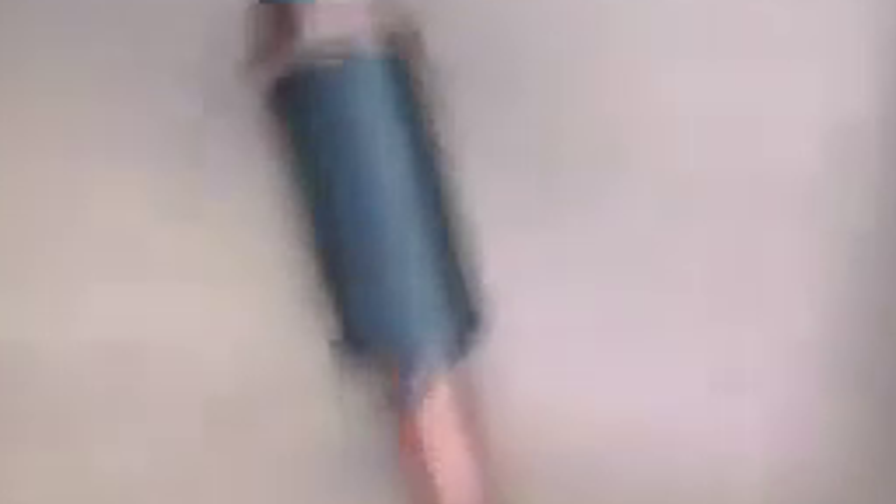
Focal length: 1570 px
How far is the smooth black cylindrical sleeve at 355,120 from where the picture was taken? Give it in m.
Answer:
0.168
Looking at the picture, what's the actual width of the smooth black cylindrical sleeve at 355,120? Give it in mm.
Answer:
15
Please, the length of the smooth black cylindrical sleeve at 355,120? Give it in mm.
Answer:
35
